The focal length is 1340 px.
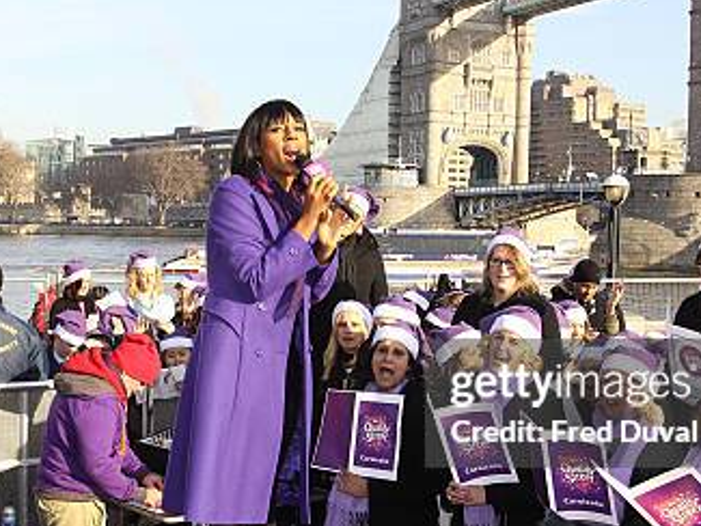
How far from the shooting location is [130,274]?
853 cm

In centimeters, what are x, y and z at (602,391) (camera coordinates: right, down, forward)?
(75, 38, 400)

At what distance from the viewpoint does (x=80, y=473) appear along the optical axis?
16.7ft

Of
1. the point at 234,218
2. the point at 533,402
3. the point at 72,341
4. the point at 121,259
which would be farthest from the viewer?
the point at 121,259

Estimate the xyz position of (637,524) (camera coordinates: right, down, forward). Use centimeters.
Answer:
(81, 74, 382)

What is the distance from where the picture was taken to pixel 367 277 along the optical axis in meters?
6.52

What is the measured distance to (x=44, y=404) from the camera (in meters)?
5.72

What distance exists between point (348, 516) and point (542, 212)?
64740 mm

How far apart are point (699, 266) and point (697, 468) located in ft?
5.32

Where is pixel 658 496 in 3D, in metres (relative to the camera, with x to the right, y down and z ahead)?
(0.80, 0.61, 3.53)

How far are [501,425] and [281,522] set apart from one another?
142 cm

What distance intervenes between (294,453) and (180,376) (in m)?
2.67

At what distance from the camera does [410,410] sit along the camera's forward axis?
15.3 feet

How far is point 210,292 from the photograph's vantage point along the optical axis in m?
3.39

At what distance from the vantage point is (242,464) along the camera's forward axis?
3366 mm

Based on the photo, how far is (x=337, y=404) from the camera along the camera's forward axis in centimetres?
485

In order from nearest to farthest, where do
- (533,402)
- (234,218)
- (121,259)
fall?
(234,218), (533,402), (121,259)

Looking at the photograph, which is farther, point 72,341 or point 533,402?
point 72,341

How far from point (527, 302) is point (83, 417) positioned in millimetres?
1761

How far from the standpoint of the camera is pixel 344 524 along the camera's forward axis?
4823mm

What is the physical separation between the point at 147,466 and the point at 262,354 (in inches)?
101

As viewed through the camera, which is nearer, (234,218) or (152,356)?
(234,218)
